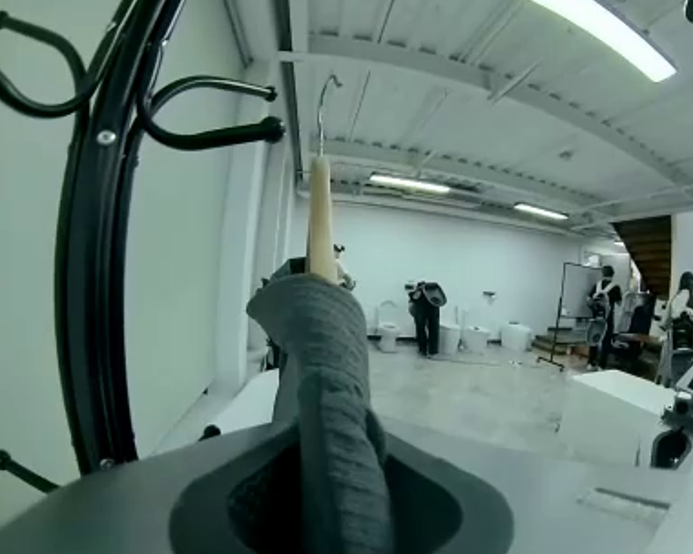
Depth reading at the surface at [228, 425]? Round it. Answer: 103cm
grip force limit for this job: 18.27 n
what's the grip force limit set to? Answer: 18.27 n
Please tell me the depth of the spot at [334, 423] as seen from the camera. Round it. Answer: 7cm
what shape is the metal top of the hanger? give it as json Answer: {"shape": "hook"}
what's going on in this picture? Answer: a wrist or gripper camera looks past a dark grey garment on a wooden hanger, beside a black coat stand, into a white room with a few people and some toilets along the back wall.
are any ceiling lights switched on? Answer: yes, the ceiling lights are on.
